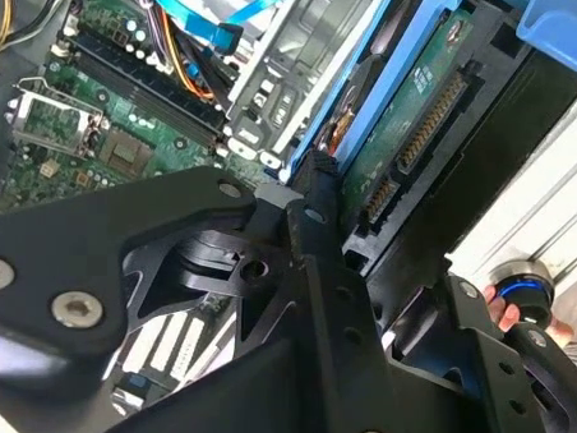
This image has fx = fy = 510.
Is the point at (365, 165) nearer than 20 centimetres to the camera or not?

yes

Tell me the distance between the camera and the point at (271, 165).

approximately 30.9 centimetres

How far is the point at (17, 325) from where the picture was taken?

approximately 6.3 centimetres

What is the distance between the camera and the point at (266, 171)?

approximately 46.0 centimetres

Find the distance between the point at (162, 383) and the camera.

approximately 45.9 centimetres

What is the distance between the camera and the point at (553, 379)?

approximately 10.2 centimetres

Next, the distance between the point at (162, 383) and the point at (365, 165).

approximately 38.4 centimetres

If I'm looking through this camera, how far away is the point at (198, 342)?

approximately 52.3 centimetres

